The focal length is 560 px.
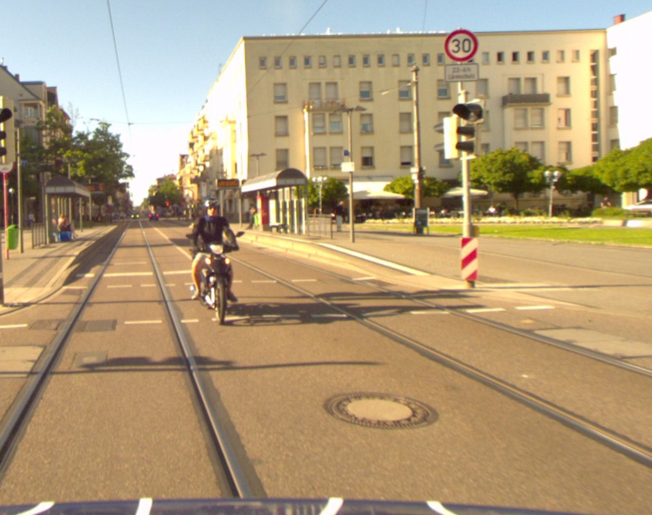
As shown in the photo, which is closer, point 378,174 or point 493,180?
point 493,180

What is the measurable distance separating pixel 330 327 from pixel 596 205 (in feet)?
188

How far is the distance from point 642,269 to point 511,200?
49868 mm

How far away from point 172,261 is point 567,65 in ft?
191

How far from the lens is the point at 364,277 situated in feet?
44.5

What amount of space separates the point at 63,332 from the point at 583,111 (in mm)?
66836

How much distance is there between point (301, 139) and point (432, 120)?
13.2m

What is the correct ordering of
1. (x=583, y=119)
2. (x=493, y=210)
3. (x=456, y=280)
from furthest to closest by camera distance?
(x=583, y=119) > (x=493, y=210) > (x=456, y=280)

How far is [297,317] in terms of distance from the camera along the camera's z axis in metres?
8.91

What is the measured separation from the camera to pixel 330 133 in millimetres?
57110

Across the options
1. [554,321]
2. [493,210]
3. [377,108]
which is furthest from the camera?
[377,108]

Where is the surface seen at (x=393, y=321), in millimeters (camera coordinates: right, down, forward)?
(793, 902, 8802)

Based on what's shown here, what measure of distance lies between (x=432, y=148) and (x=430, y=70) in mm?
7765

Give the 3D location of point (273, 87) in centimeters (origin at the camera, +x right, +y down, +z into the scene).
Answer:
(-553, -1673, 5572)

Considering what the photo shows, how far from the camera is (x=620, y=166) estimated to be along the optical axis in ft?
158

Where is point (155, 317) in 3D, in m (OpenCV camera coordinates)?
(-2.70, 0.97, 8.60)

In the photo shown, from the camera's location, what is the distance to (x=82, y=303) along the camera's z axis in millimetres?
9797

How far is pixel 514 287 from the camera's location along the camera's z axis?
12.6 metres

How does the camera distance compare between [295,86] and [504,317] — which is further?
[295,86]

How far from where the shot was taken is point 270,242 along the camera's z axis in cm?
2308

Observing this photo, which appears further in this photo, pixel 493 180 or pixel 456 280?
pixel 493 180

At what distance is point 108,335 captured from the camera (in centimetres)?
715

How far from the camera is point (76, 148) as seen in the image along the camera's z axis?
171ft
